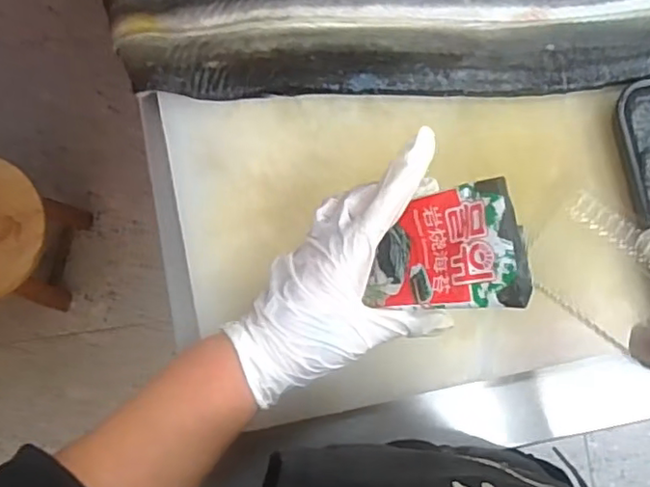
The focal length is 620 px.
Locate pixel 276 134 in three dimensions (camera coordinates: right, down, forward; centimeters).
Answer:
(-3.6, -8.3, 48.6)

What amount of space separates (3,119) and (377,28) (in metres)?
1.029

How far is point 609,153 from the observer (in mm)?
484

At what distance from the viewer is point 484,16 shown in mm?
499

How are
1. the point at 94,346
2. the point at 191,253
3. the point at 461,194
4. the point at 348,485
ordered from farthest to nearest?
the point at 94,346
the point at 191,253
the point at 461,194
the point at 348,485

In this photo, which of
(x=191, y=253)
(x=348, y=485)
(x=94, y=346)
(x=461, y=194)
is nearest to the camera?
(x=348, y=485)

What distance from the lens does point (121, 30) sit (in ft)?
1.551

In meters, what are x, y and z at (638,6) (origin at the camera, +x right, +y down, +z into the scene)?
(0.262, -0.197, 0.504)

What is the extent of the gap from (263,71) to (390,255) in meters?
0.183

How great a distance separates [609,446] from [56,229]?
4.012 feet

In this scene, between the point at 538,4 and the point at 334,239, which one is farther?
the point at 538,4

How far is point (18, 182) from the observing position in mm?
1034

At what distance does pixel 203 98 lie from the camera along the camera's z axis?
0.482 m

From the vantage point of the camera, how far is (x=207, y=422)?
347 millimetres

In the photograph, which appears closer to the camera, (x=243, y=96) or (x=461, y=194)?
(x=461, y=194)

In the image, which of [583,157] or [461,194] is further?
[583,157]

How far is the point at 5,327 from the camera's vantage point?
1.223 metres

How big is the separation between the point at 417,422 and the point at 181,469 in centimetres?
20.3

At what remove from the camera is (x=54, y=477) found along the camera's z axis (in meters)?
0.326

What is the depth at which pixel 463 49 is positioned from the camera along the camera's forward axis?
0.488 metres

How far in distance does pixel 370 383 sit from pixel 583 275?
0.191 metres

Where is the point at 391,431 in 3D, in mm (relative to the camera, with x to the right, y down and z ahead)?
(52, 148, 474)

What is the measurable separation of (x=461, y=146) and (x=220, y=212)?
0.644 ft
